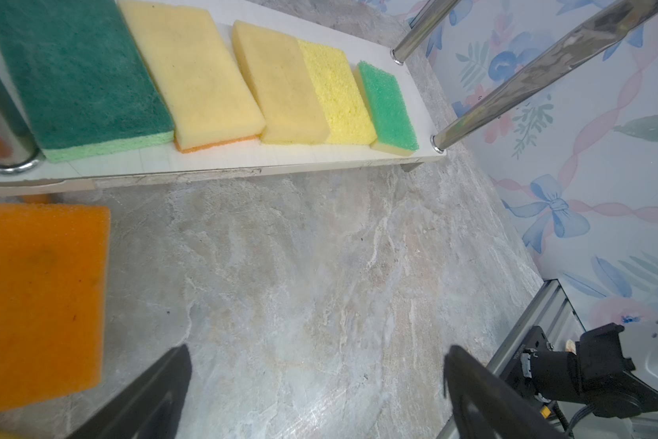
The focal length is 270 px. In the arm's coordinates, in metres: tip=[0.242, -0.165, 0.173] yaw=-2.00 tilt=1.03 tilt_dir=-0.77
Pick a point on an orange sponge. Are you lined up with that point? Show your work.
Orange sponge: at (27, 317)
Spot straight below the gripper: (216, 359)
Error right in the picture ≈ -0.120 m
Error up in the picture ≈ 0.023 m
Picture right, in the arm's axes = (cos(yaw), sin(yaw)) = (cos(-2.00), sin(-2.00)) = (-0.416, -0.909)
Picture up, in the arm's axes = (-sin(yaw), cos(yaw)) = (0.909, -0.416)
Move = error right * picture right + error up * picture up = -0.120 * (-0.416, -0.909) + 0.023 * (0.909, -0.416) = (0.071, 0.100) m
Target = tip + move = (0.242, -0.165) + (0.071, 0.100) = (0.313, -0.065) m
Length of the move = sqrt(0.071^2 + 0.100^2) = 0.123 m
Lined up (within 0.02 m)? 0.123 >= 0.02, so no
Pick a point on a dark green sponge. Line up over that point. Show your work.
Dark green sponge: at (92, 102)
Spot straight below the gripper: (216, 359)
Error right in the picture ≈ -0.113 m
Error up in the picture ≈ 0.133 m
Picture right, in the arm's axes = (cos(yaw), sin(yaw)) = (cos(-2.00), sin(-2.00)) = (-0.416, -0.909)
Picture up, in the arm's axes = (-sin(yaw), cos(yaw)) = (0.909, -0.416)
Move = error right * picture right + error up * picture up = -0.113 * (-0.416, -0.909) + 0.133 * (0.909, -0.416) = (0.168, 0.047) m
Target = tip + move = (0.242, -0.165) + (0.168, 0.047) = (0.410, -0.118) m
Length of the move = sqrt(0.168^2 + 0.047^2) = 0.174 m
Lined up already (within 0.02 m)? 0.174 >= 0.02, so no
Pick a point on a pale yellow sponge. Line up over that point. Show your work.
Pale yellow sponge: at (184, 51)
Spot straight below the gripper: (216, 359)
Error right in the picture ≈ -0.075 m
Error up in the picture ≈ 0.203 m
Picture right, in the arm's axes = (cos(yaw), sin(yaw)) = (cos(-2.00), sin(-2.00)) = (-0.416, -0.909)
Picture up, in the arm's axes = (-sin(yaw), cos(yaw)) = (0.909, -0.416)
Move = error right * picture right + error up * picture up = -0.075 * (-0.416, -0.909) + 0.203 * (0.909, -0.416) = (0.216, -0.016) m
Target = tip + move = (0.242, -0.165) + (0.216, -0.016) = (0.458, -0.181) m
Length of the move = sqrt(0.216^2 + (-0.016)^2) = 0.217 m
Lined up already (within 0.02 m)? 0.217 >= 0.02, so no
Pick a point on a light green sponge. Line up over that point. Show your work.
Light green sponge: at (376, 82)
Spot straight below the gripper: (216, 359)
Error right in the picture ≈ 0.137 m
Error up in the picture ≈ 0.299 m
Picture right, in the arm's axes = (cos(yaw), sin(yaw)) = (cos(-2.00), sin(-2.00)) = (-0.416, -0.909)
Picture up, in the arm's axes = (-sin(yaw), cos(yaw)) = (0.909, -0.416)
Move = error right * picture right + error up * picture up = 0.137 * (-0.416, -0.909) + 0.299 * (0.909, -0.416) = (0.215, -0.249) m
Target = tip + move = (0.242, -0.165) + (0.215, -0.249) = (0.457, -0.414) m
Length of the move = sqrt(0.215^2 + (-0.249)^2) = 0.329 m
Lined up already (within 0.02 m)? 0.329 >= 0.02, so no
